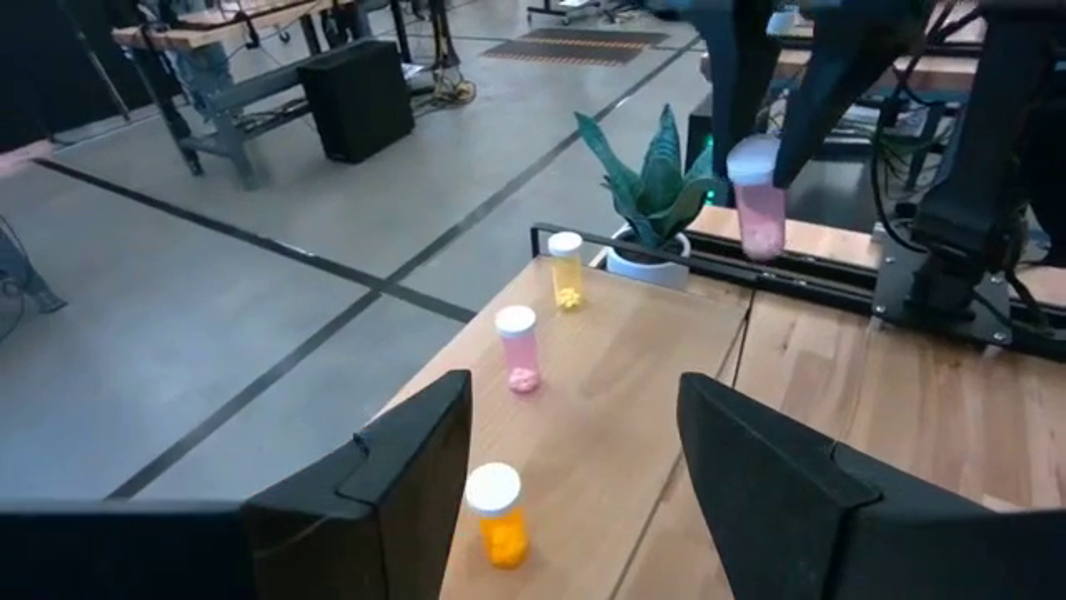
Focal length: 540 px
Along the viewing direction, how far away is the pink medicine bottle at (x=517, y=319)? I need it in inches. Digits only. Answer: 13.9
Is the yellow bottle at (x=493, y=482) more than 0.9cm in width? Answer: Yes.
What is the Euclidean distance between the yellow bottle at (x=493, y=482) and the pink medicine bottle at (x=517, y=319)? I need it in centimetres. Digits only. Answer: 12.1
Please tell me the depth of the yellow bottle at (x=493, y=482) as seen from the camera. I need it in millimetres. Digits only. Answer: 259
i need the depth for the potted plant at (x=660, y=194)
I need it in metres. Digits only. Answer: 0.568
